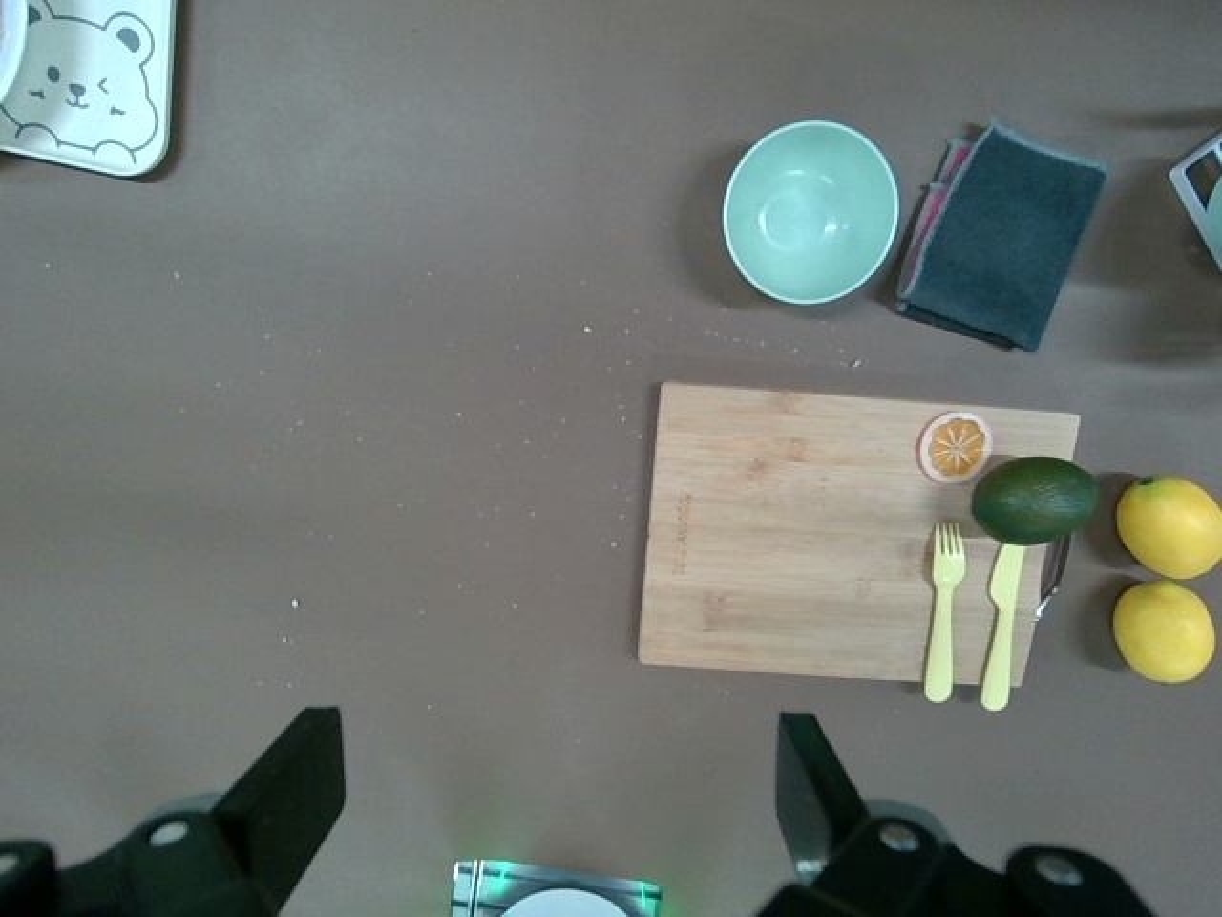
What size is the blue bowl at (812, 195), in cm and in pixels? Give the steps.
Real span ≈ 11.9 cm
Opposite edges: (811, 123), (811, 302)
Span in the image = 302 − 123 = 179 px
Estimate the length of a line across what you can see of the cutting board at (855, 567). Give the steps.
Real span ≈ 23.5 cm
Opposite edges: (847, 676), (868, 398)
Span in the image = √((868 − 847)² + (676 − 398)²) = 279 px
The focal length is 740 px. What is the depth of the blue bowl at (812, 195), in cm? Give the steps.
Depth = focal length × real span / span in the image = 740 × 11.9 / 179 = 49.2 cm
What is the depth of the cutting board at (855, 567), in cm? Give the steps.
Depth = focal length × real span / span in the image = 740 × 23.5 / 279 = 62.3 cm
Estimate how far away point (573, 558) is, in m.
0.615
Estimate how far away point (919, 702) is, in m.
0.638
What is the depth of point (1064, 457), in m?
0.575
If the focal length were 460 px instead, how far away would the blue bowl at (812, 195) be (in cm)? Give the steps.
Depth = focal length × real span / span in the image = 460 × 11.9 / 179 = 30.6 cm
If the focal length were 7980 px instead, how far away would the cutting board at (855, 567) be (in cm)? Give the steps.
Depth = focal length × real span / span in the image = 7980 × 23.5 / 279 = 672.2 cm
